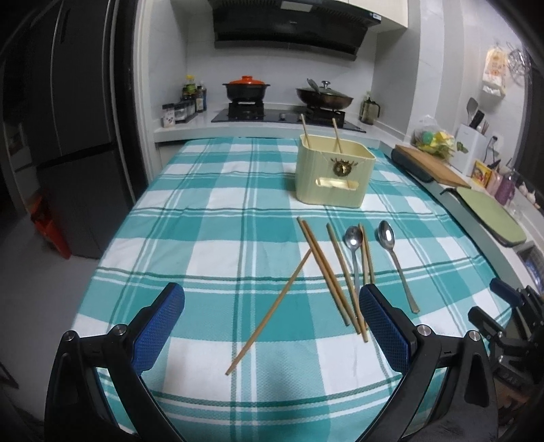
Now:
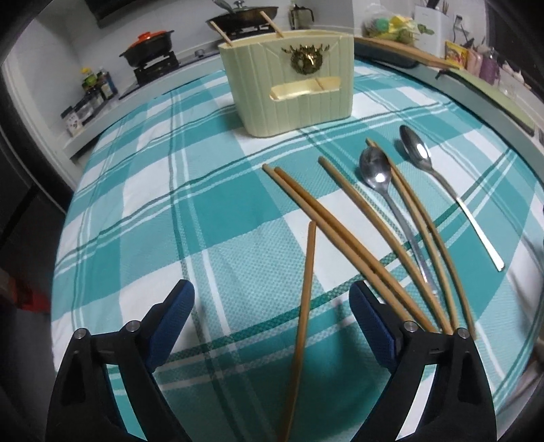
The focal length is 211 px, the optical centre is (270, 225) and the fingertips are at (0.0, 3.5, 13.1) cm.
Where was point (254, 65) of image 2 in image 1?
[314, 162]
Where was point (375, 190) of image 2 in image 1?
[349, 248]
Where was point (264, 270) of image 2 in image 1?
[280, 259]
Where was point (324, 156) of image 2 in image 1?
[330, 224]
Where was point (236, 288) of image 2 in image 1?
[265, 260]
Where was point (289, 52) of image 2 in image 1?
[334, 161]
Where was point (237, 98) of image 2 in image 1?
[298, 174]
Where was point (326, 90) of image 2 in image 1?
[348, 188]
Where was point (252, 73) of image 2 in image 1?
[311, 167]
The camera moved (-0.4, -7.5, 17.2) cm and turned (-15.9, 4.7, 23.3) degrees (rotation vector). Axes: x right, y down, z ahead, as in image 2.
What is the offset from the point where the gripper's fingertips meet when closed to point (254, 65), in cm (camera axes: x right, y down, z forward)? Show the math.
Match in image 1: (314, 162)
Lens distortion: too large to triangulate
Depth ≈ 17.2 cm
Right of the camera ≈ -1.6 cm
Down from the camera ≈ -16.6 cm
From the fingertips = (right, down, depth) − fingertips = (-1.6, -16.6, 17.2) − (0.0, 3.5, 13.1) = (-1.6, -20.1, 4.1) cm
Would closing now pinch that exact spot? no
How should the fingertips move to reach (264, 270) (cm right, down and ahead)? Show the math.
Match in image 1: (280, 259)
Lens distortion: small
Without the rotation = (280, 259) rotated by (15.9, -4.7, -23.3) degrees = (264, 198)
Disparity in y = 198 − 270 = -72 px
Pixels from centre = 198 − 225 = -27 px
Depth = (focal length × move down − pixels from centre × move ahead) / disparity = (211 × (-7.5) − (-27) × 17.2) / (-72) = (-1582.5 − (-464.4)) / (-72) = -1118.1 / (-72) = 15.5 cm
Right of the camera = (x − centre x) × depth / focal length = (264 − 270) × 15.5 / 211 = -0.4 cm
Down from the camera = (y − centre y) × depth / focal length = (270 − 225) × 15.5 / 211 = 3.3 cm
From the fingertips = (right, down, depth) − fingertips = (-0.4, 3.3, 15.5) − (0.0, 3.5, 13.1) = (-0.4, -0.2, 2.4) cm
Would closing now pinch that exact spot? no
